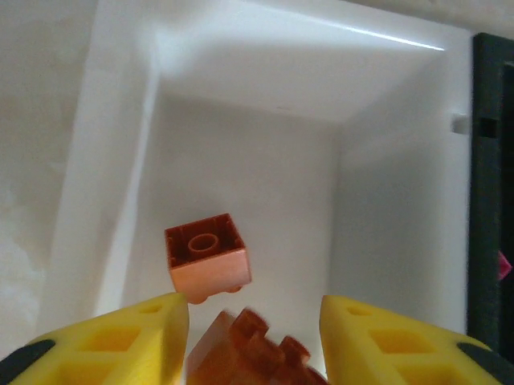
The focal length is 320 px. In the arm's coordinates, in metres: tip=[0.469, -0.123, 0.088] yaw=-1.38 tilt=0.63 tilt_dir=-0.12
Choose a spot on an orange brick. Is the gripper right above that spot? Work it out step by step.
Orange brick: pixel (249, 353)
Where the gripper would land: (232, 289)
Error right in the picture ~ -0.005 m (measured parallel to the ground, though from here the point appears right of the landing spot)
Error up in the picture ~ -0.006 m
Picture right, in the arm's axes = (cos(yaw), sin(yaw)) = (cos(-1.38), sin(-1.38)) = (0.190, -0.982)
Picture up, in the arm's axes = (-sin(yaw), cos(yaw)) = (0.982, 0.190)
Move = error right * picture right + error up * picture up = -0.005 * (0.190, -0.982) + (-0.006) * (0.982, 0.190) = (-0.007, 0.004) m
New position = tip + move = (0.469, -0.123) + (-0.007, 0.004) = (0.462, -0.119) m
Distance to move = sqrt((-0.007)**2 + 0.004**2) = 0.008 m
Lined up (within 0.02 m)? 0.008 < 0.02, so yes
